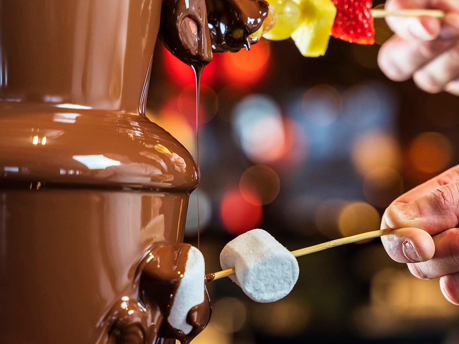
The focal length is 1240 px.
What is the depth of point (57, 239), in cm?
39.2
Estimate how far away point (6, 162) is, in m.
0.384
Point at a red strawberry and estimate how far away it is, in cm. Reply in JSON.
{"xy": [353, 12], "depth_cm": 54.3}
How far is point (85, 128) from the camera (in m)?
0.398
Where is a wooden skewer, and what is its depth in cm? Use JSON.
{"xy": [313, 249], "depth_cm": 44.3}
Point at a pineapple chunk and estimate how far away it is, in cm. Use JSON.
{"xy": [312, 19], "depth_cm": 52.4}
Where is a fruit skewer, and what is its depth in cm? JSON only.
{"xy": [329, 16], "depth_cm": 52.1}
